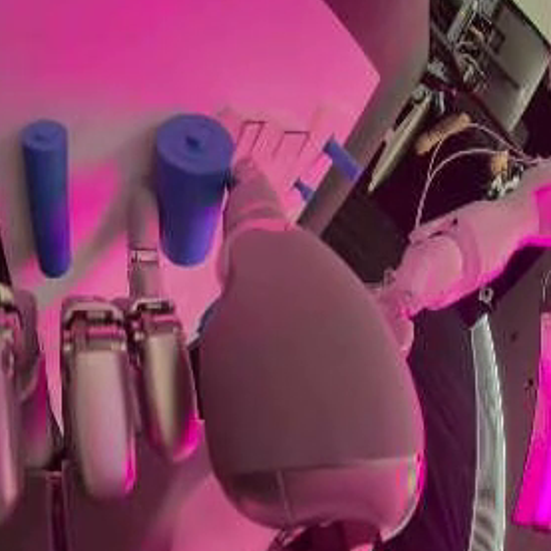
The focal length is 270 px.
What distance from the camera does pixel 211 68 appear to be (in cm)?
10.4

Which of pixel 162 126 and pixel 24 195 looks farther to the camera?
pixel 162 126

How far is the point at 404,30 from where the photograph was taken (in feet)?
0.959

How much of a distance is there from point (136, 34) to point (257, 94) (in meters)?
0.084

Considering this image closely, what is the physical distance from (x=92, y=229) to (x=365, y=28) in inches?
9.80

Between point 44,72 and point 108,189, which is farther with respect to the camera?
point 108,189

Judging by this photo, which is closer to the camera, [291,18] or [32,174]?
[32,174]

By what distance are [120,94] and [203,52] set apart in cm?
3.9

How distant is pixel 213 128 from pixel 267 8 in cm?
5.6

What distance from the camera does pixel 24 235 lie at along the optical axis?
7.2 centimetres

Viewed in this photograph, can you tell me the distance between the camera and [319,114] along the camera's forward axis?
8.65 inches

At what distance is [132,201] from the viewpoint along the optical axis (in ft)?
0.361

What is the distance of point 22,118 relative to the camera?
0.164ft

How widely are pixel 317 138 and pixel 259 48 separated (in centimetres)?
13.3

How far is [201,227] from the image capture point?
0.127 metres

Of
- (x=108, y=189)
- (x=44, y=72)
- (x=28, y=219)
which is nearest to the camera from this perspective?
(x=44, y=72)

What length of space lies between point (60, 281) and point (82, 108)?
0.242 ft

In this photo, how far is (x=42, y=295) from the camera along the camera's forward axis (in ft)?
0.316

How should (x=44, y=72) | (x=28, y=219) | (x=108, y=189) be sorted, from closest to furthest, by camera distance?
(x=44, y=72)
(x=28, y=219)
(x=108, y=189)

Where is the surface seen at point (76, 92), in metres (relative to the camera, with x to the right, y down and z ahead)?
(-0.061, -0.048, 0.061)

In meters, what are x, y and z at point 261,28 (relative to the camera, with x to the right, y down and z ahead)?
(-0.001, -0.096, 0.111)

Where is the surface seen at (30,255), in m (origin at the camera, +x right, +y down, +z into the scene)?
(-0.099, -0.006, 0.079)

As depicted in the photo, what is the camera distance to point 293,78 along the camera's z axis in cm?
15.9
